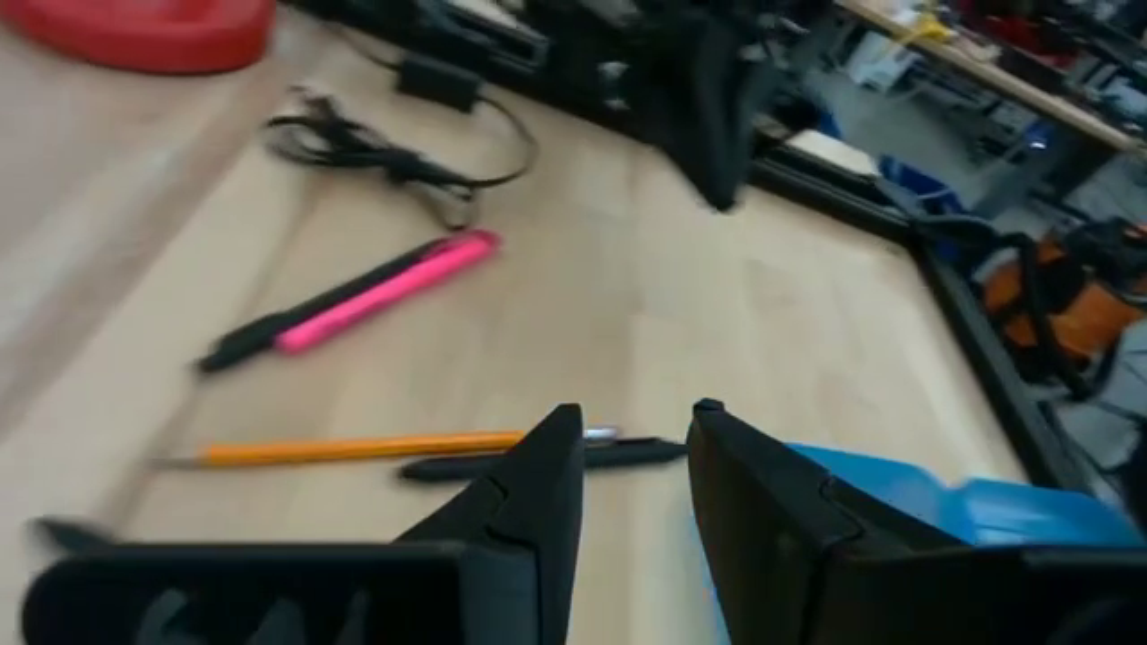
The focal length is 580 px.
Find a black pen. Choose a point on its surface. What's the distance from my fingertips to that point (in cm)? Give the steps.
Where the fingertips would meet: at (631, 426), depth ≈ 10.9 cm
Black pen: at (244, 341), depth ≈ 23.9 cm
Ahead = object depth - fingertip depth = 23.9 - 10.9 = 13.0 cm
Right of the fingertips ≈ -14.7 cm
Down from the fingertips ≈ -1.3 cm
Straight-line distance = sqrt(ahead^2 + right^2 + down^2) = sqrt(13.0^2 + (-14.7)^2 + (-1.3)^2) = 19.7 cm
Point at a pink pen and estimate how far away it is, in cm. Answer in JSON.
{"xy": [468, 248], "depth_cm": 32.1}
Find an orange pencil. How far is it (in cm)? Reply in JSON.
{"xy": [224, 455], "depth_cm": 21.3}
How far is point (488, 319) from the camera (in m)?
0.307
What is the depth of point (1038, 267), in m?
2.086
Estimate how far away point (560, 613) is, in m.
0.075
